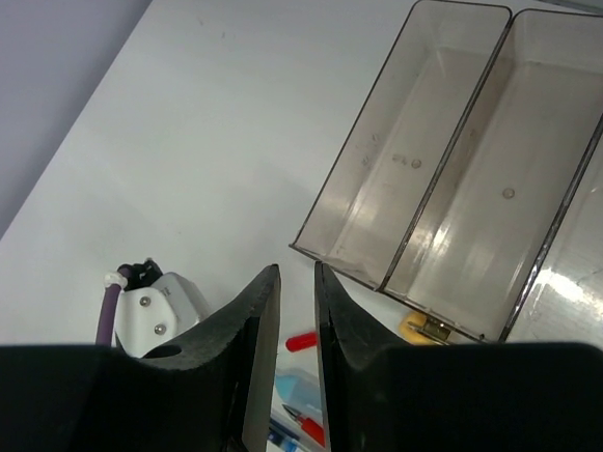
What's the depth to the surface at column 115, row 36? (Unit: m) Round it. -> It's about 0.62 m away.
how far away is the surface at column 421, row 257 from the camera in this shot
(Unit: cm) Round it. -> I'd say 33 cm.
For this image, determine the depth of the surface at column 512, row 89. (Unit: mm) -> Somewhere near 329 mm.
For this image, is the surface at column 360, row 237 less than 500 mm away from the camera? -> Yes
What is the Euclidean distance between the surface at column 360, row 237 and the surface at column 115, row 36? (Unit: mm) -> About 513 mm apart.
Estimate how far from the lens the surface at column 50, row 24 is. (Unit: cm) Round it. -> It's roughly 55 cm from the lens.
